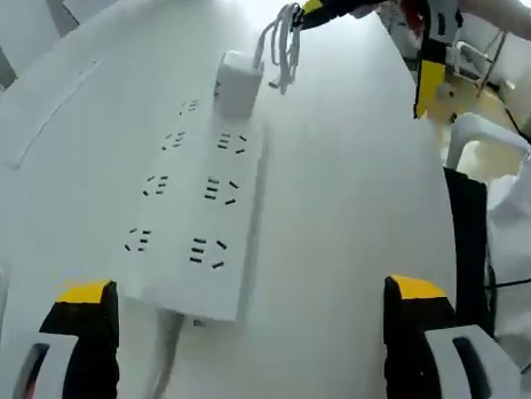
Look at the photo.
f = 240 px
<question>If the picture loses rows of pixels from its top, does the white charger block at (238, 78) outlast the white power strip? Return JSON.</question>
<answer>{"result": "no"}</answer>
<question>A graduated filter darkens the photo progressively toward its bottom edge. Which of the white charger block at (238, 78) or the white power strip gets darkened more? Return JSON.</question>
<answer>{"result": "the white power strip"}</answer>
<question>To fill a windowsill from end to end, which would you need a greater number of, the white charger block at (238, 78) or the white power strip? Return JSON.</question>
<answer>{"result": "the white charger block"}</answer>
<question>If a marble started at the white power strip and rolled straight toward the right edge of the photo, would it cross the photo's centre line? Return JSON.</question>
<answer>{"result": "yes"}</answer>
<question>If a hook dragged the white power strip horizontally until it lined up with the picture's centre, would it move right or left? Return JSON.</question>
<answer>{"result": "right"}</answer>
